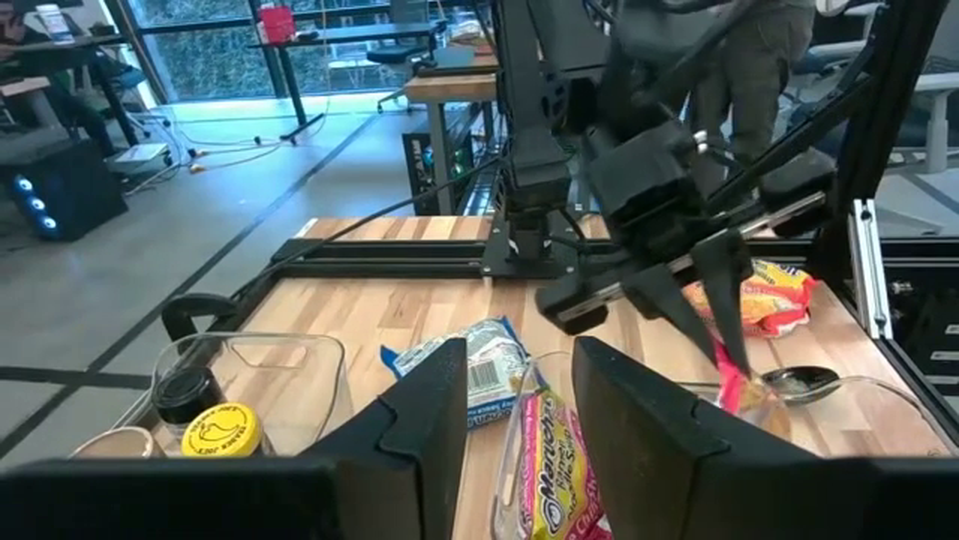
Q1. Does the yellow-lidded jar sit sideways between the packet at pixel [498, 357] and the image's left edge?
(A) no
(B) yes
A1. B

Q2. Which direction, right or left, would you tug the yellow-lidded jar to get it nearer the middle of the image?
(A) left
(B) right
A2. B

